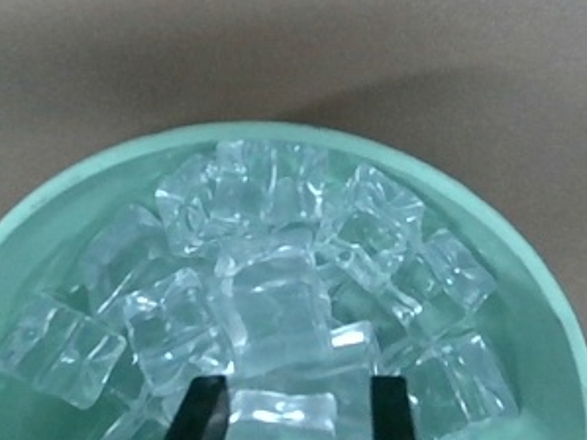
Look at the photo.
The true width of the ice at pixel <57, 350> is 0.024 m.
